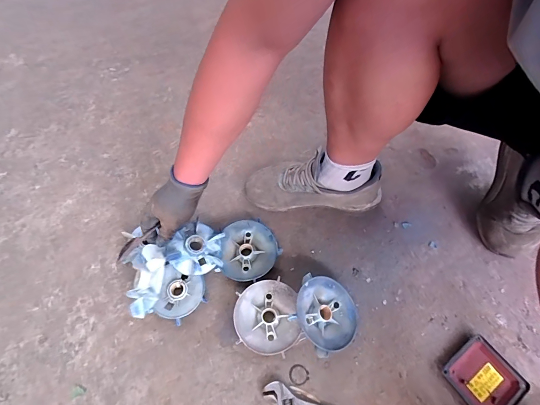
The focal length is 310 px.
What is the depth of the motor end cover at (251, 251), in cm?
64.7
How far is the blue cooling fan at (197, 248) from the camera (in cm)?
60.3
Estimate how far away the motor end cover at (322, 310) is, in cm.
57.3
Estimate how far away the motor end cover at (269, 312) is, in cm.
58.3
